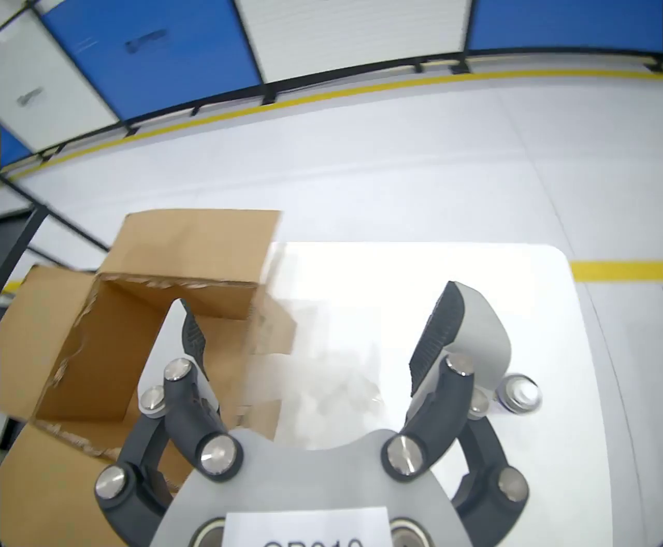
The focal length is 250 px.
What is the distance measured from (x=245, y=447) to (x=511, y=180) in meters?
1.62

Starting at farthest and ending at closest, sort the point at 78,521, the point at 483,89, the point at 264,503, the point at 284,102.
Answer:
the point at 284,102 > the point at 483,89 > the point at 78,521 > the point at 264,503

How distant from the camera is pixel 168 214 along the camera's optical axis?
1.319 ft

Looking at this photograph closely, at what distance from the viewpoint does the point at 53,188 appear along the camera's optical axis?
209.9 cm

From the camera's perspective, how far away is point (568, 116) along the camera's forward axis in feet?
4.45

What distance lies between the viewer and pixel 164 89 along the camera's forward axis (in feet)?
6.62

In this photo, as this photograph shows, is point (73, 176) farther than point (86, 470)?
Yes

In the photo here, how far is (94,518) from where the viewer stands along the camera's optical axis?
0.23 m

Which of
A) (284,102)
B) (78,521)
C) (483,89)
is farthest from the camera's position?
(284,102)

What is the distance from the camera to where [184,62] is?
1.84 metres

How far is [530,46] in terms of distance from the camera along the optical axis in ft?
4.92

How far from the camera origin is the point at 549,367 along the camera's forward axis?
346 mm

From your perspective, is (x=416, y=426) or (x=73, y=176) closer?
(x=416, y=426)

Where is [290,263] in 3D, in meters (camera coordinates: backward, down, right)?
(-0.510, -0.021, -0.070)

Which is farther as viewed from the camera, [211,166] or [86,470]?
[211,166]

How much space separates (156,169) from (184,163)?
247mm

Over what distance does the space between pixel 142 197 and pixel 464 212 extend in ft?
6.79

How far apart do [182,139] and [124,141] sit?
0.73 m

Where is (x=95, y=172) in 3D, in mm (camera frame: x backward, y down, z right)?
(-2072, -909, -1986)

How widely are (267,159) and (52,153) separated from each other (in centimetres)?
277.0

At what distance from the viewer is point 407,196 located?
4.293ft

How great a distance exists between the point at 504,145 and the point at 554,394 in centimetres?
152.9

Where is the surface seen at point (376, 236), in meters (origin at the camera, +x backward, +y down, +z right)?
(-1.231, -0.184, 0.253)
